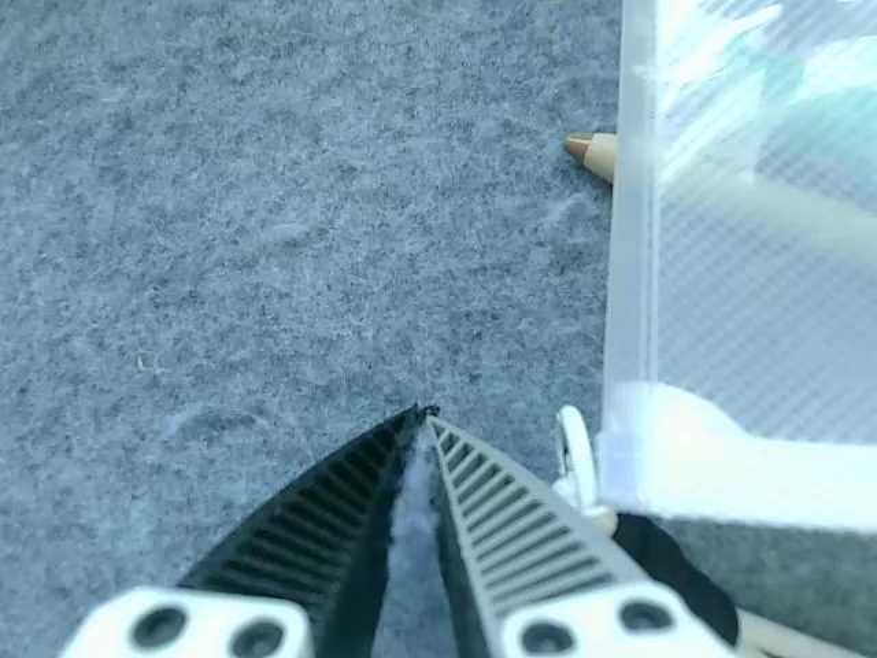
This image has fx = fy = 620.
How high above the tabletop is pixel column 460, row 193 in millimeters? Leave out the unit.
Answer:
0
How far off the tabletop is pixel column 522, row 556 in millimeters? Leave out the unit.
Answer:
43
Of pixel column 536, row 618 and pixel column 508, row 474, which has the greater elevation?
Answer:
pixel column 536, row 618
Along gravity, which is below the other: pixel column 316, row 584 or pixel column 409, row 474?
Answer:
pixel column 409, row 474
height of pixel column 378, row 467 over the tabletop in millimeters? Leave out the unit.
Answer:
26
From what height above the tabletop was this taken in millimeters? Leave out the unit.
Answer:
136
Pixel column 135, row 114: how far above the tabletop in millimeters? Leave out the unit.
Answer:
0
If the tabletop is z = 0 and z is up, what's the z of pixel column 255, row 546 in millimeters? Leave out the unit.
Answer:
51
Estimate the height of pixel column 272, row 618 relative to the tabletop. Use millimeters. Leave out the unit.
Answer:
66
